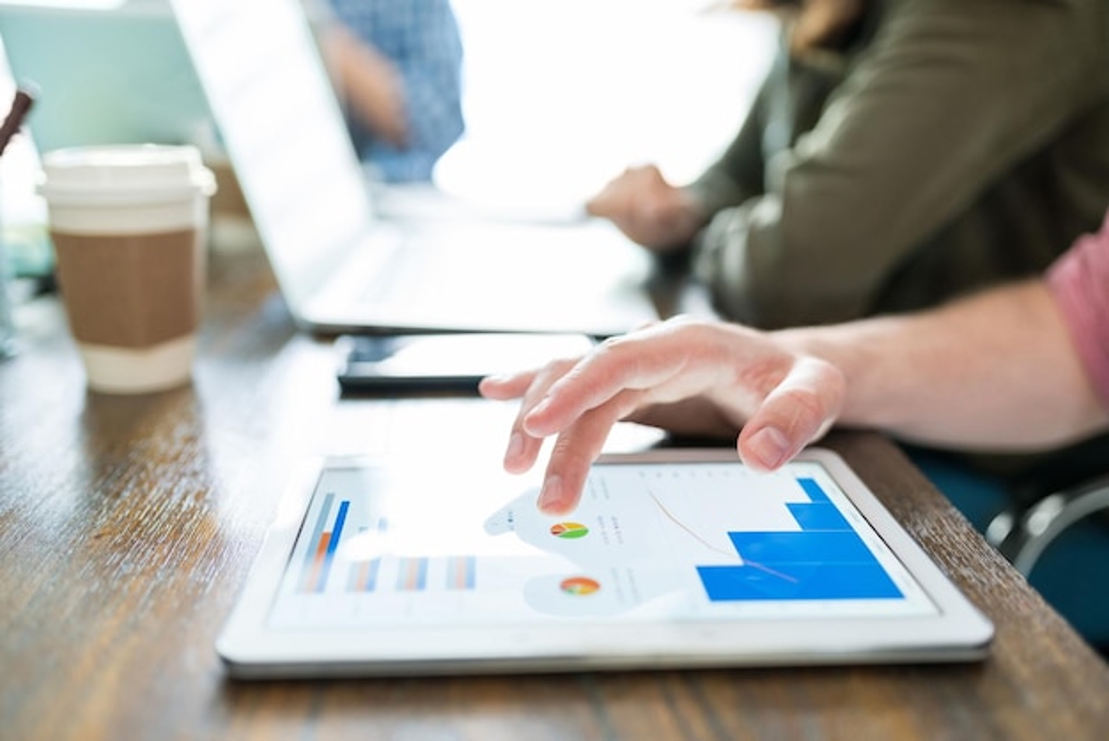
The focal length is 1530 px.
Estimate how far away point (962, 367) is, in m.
0.811
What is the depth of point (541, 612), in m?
0.542
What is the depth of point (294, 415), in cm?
74.8
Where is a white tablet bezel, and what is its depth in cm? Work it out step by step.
Pixel: (599, 640)
Opposite edges: (227, 624), (987, 619)
Size in the image = √((987 − 227)² + (624 − 619)²) = 760 px
Actual size ≈ 26.0 cm
Depth = focal length × actual size / size in the image = 1530 × 26.0 / 760 = 52.3 cm
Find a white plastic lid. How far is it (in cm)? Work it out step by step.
Pixel: (124, 174)
Opposite edges: (43, 176), (211, 172)
Size in the image = √((211 − 43)² + (176 − 172)²) = 168 px
Actual size ≈ 8.1 cm
Depth = focal length × actual size / size in the image = 1530 × 8.1 / 168 = 73.8 cm
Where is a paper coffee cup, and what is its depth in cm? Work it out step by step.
Pixel: (130, 259)
Opposite edges: (121, 146), (142, 392)
Size in the image = √((142 − 121)² + (392 − 146)²) = 247 px
Actual size ≈ 12.1 cm
Depth = focal length × actual size / size in the image = 1530 × 12.1 / 247 = 75.0 cm
